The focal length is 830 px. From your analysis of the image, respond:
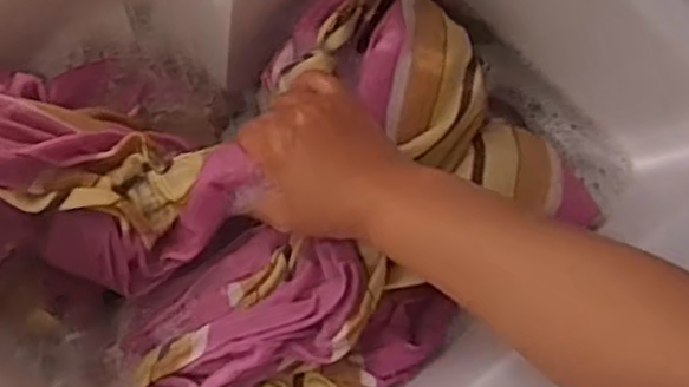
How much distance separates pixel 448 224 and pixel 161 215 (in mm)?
177

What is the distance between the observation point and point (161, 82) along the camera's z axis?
2.048 ft

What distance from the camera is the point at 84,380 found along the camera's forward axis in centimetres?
55.6

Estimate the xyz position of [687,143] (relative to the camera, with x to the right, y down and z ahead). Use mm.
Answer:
(224, -37, 603)

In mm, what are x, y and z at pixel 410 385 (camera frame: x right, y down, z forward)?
(38, 121, 560)

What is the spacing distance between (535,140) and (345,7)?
162 millimetres

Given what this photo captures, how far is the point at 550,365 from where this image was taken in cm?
44.2

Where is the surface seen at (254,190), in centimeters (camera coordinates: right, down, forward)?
(-5.7, -0.2, 51.0)

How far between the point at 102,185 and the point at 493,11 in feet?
1.14

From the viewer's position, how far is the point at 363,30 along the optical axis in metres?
0.60

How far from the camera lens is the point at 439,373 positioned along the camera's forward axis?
55.5 cm

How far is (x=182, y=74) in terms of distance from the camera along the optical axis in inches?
25.03

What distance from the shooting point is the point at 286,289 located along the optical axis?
1.709 ft

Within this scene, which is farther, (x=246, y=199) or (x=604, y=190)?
(x=604, y=190)

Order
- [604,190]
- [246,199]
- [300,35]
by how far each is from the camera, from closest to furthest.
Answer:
[246,199] < [300,35] < [604,190]

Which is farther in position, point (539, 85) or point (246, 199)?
point (539, 85)

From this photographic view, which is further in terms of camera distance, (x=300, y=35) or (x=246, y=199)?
(x=300, y=35)

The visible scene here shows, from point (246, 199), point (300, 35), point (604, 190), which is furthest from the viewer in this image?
point (604, 190)

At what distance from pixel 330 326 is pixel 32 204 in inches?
7.56

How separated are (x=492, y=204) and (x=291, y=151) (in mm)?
116

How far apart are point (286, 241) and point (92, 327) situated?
0.495 ft

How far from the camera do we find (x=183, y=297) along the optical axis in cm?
53.9

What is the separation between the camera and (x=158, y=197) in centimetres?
51.5
